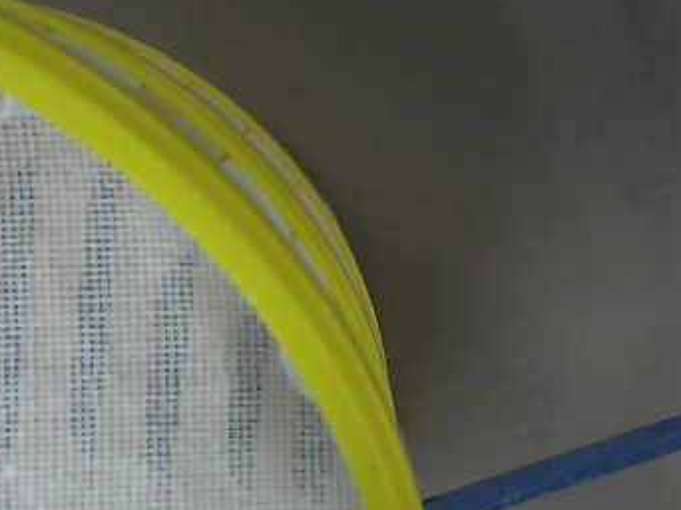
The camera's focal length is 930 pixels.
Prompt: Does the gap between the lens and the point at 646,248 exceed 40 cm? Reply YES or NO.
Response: NO.

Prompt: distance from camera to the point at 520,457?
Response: Approx. 25.3 cm.

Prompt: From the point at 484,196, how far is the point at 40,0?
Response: Approx. 12.1 cm.

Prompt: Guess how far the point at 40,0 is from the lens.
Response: Approx. 22.9 cm.

